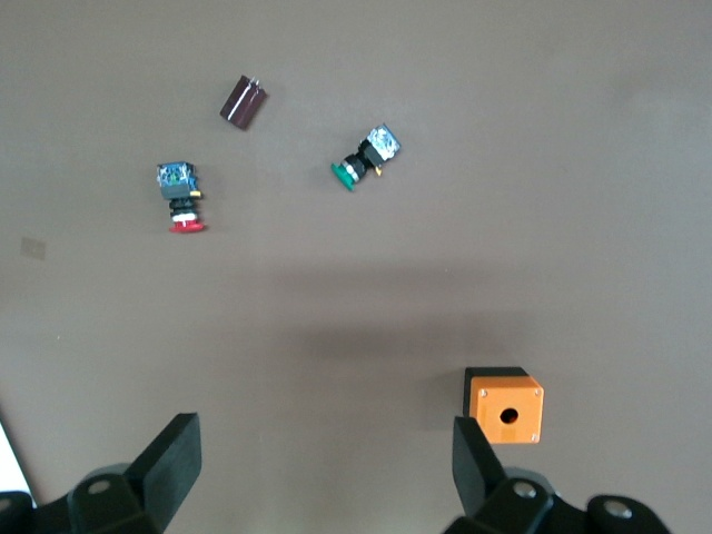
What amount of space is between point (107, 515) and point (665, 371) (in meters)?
0.662

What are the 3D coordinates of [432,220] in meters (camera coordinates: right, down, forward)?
(0.089, -0.058, 0.525)

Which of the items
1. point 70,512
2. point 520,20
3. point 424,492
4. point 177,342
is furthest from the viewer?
point 424,492

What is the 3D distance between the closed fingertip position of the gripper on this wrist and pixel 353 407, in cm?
42.4

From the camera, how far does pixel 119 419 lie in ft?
1.870

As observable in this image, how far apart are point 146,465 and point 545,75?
1.787 ft

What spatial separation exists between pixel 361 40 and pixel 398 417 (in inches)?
18.46

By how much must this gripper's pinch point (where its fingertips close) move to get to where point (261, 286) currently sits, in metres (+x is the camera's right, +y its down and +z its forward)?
(-0.110, -0.038, 0.375)

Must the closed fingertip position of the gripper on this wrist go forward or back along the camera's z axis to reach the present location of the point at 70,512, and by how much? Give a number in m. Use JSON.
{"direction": "back", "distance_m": 0.064}

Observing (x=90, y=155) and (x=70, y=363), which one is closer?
(x=90, y=155)

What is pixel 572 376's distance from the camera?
56.4 cm

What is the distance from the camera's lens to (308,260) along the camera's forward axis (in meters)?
0.533

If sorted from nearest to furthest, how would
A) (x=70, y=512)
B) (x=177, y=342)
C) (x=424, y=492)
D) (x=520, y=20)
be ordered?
(x=70, y=512)
(x=520, y=20)
(x=177, y=342)
(x=424, y=492)

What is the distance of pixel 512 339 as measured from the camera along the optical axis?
1.819 ft

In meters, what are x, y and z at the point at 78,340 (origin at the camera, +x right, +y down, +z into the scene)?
(-0.361, 0.093, 0.550)

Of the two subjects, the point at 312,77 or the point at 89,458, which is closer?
the point at 312,77

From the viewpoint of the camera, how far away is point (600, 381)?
22.27 inches

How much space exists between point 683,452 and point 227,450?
0.623 metres

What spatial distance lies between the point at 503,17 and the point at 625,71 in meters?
0.157

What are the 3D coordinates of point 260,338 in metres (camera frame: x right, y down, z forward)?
(-0.125, 0.090, 0.551)

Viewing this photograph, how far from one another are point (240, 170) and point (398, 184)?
0.190m

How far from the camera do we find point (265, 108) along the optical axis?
500 millimetres

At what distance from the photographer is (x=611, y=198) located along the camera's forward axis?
52.2cm

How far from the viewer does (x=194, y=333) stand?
54.9 centimetres

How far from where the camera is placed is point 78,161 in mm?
509

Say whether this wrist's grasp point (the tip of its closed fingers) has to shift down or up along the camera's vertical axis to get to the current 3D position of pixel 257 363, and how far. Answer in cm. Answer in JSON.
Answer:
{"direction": "down", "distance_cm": 6.3}

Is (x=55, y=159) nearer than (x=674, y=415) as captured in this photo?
Yes
